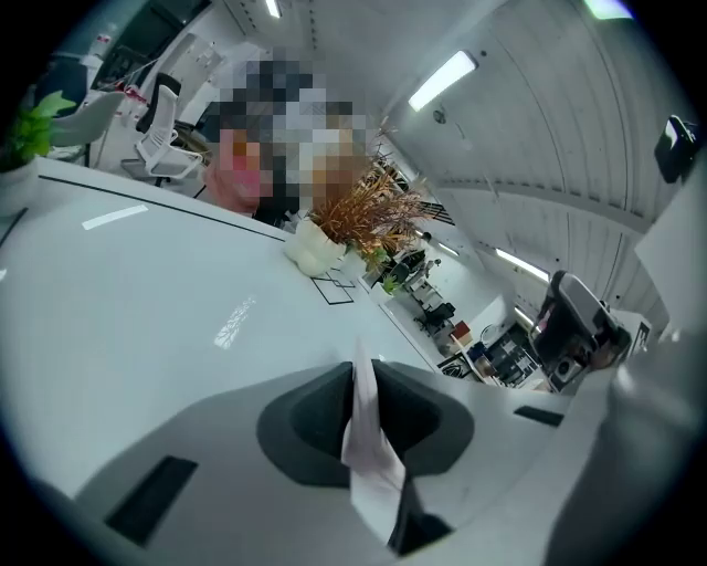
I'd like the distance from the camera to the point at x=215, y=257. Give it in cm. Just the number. 15.8
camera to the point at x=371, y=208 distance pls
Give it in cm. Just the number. 23.5
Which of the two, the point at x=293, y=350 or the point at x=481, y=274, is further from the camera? point at x=481, y=274
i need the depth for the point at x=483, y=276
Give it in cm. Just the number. 426.8
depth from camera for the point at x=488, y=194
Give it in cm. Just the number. 204.5
